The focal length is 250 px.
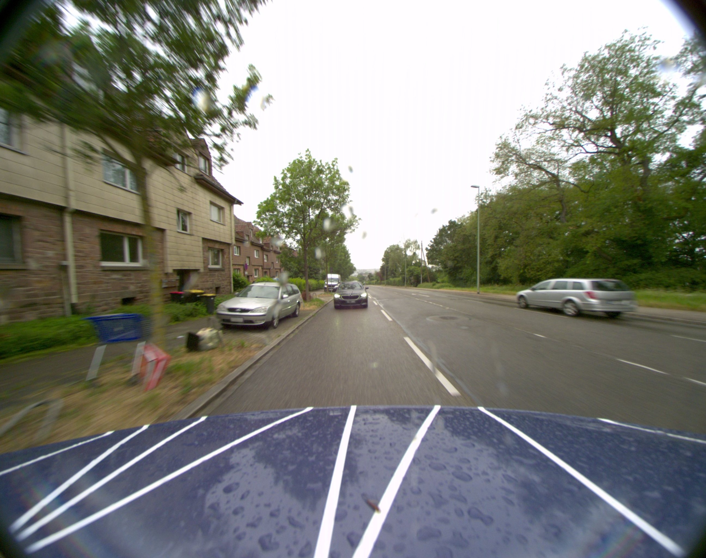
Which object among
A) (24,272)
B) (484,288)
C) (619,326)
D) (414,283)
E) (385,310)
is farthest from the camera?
(414,283)

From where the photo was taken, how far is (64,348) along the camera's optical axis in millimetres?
5556

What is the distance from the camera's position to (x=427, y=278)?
59342 mm

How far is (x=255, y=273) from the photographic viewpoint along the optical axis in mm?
33804

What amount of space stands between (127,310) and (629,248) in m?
34.8

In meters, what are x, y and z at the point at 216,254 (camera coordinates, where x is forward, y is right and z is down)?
(16.26, -9.02, -1.76)

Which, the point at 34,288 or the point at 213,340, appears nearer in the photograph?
the point at 213,340

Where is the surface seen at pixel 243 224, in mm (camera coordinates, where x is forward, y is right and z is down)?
(31286, -14040, -7277)

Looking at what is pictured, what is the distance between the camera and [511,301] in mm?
17683

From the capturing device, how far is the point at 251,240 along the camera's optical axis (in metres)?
32.5

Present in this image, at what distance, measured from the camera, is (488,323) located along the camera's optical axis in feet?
29.6

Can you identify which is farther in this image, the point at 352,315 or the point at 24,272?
the point at 352,315

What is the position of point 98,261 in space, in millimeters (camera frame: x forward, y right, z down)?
(7992, -8244, -658)

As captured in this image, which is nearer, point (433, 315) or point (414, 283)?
point (433, 315)

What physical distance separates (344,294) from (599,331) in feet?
32.4

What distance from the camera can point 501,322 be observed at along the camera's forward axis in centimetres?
916

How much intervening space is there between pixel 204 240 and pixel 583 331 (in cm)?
1680

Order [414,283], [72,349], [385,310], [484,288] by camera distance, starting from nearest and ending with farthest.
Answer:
1. [72,349]
2. [385,310]
3. [484,288]
4. [414,283]

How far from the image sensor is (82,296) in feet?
24.4

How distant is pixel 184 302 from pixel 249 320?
5.60m

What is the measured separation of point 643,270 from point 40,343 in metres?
34.9

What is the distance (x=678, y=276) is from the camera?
1963 centimetres

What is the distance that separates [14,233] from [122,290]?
10.1ft
